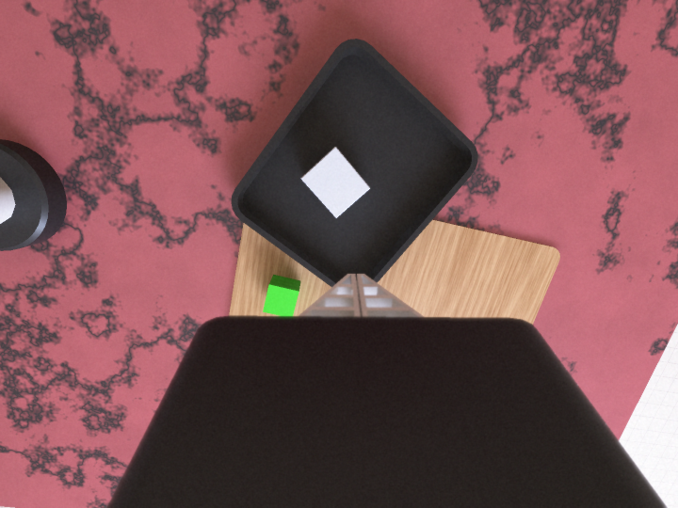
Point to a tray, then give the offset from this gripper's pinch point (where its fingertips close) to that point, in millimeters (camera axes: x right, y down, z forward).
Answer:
(381, 150), offset (29, -100, 128)

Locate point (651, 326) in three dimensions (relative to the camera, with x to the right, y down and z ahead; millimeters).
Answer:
(332, 78, 349)

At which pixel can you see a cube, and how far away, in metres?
(282, 295), 0.287 metres

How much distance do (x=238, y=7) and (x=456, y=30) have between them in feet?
0.567

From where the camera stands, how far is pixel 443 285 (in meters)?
0.321

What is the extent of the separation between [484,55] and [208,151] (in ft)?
0.801

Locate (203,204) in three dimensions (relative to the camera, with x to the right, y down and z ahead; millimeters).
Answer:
(-120, -44, 292)

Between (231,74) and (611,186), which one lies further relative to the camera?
(611,186)

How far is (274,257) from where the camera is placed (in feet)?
1.000

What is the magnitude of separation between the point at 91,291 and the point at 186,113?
189mm

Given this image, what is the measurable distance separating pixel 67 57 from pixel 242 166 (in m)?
0.153

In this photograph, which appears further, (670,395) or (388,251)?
(670,395)

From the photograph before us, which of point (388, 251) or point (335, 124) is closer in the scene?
point (335, 124)

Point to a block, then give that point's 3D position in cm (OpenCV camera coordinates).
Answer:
(335, 182), at (-0.3, -5.5, 25.2)

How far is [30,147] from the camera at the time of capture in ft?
0.893

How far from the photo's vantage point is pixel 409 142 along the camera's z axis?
11.04 inches

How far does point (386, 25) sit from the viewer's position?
262 mm

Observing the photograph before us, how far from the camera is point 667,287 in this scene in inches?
13.28

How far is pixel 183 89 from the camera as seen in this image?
0.267 m

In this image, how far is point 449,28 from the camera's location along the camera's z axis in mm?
264
